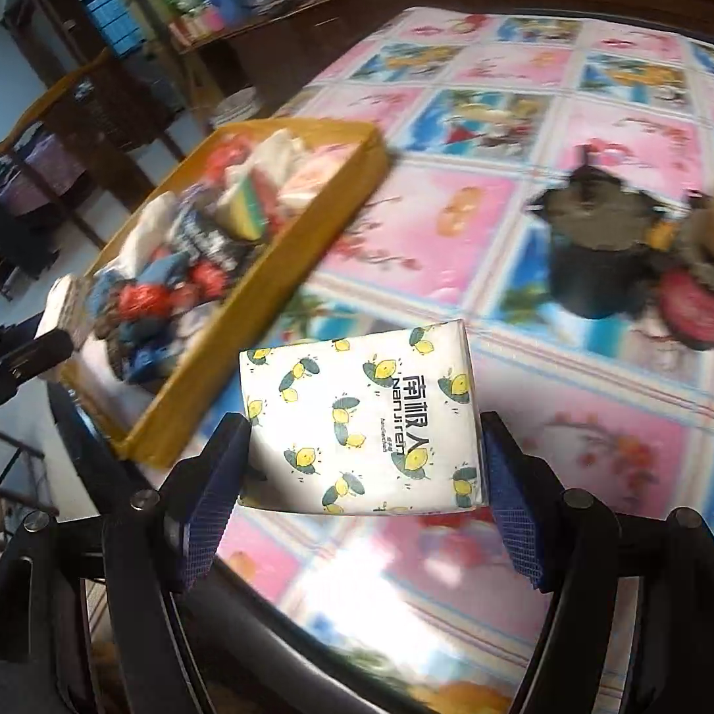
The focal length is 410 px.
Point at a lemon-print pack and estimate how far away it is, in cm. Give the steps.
Pixel: (360, 430)
Endpoints: (345, 337), (369, 515)
Size in the image = √((369 − 345)² + (515 − 337)²) = 180 px
Physical size ≈ 5.1 cm
Distance from the camera = focal length × physical size ÷ size in the image = 410 × 5.1 ÷ 180 = 11.6 cm
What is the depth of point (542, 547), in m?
0.064
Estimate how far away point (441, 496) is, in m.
0.099
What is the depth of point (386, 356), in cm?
11.3
